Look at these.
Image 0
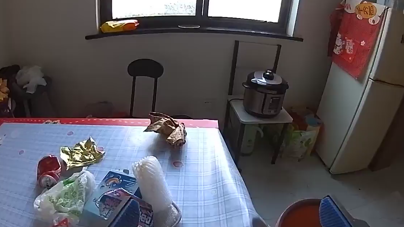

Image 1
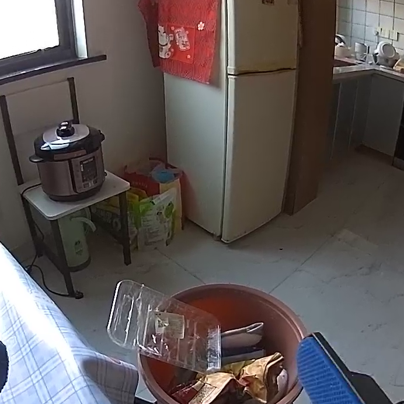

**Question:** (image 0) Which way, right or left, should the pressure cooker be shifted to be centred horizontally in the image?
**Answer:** left

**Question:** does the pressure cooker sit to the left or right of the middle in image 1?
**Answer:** left

